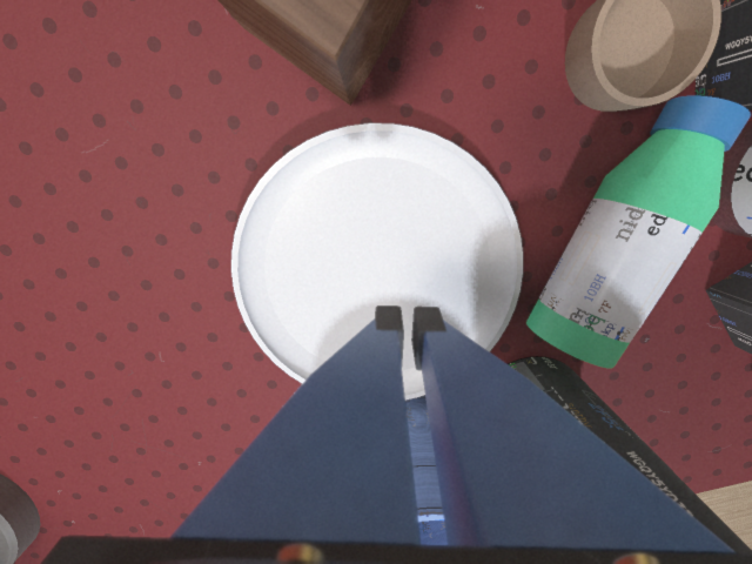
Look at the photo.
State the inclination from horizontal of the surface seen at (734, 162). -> 89°
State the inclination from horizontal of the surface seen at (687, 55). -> 89°
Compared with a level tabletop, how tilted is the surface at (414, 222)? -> 0°
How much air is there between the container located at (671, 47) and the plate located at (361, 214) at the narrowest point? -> 5.5 cm
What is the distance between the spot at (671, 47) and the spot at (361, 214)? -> 16.3 cm
